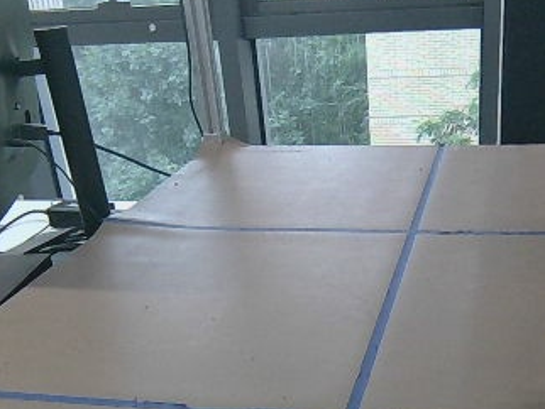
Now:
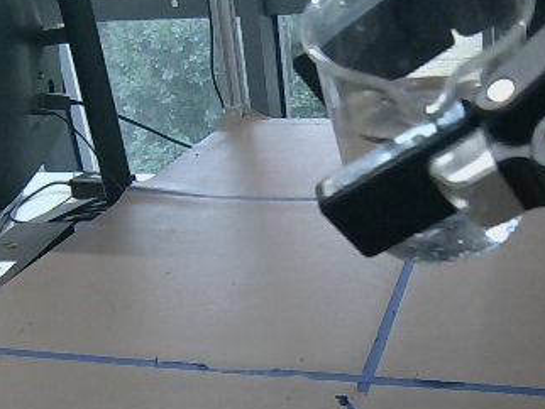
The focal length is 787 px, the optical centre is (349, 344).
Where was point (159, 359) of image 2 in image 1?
[139, 399]
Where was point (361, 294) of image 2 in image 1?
[343, 330]
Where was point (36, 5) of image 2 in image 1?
[11, 36]
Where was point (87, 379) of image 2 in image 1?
out of view
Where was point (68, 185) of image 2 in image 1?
[46, 213]
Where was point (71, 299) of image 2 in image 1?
[49, 337]
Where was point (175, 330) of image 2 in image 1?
[154, 368]
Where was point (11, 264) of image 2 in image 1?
out of view
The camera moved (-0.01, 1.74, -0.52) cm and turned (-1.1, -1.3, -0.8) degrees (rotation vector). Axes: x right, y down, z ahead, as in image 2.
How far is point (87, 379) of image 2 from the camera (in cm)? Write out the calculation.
Match in image 1: out of view, so can't triangulate
Estimated depth ≈ 62.5 cm
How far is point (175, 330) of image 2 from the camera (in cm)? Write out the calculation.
Match in image 1: (154, 368)
Lens distortion: small
With the camera's turn undone = (154, 368) rotated by (1.1, 1.3, 0.8) degrees = (173, 350)
Disparity in y = 350 - 330 = 20 px
Pixels from centre = 350 - 344 = 6 px
Depth = (focal length × move down - pixels from centre × move ahead) / disparity = (787 × 1.74 - 6 × (-0.52)) / 20 = (1369.38 - (-3.12)) / 20 = 1372.5 / 20 = 68.6 cm
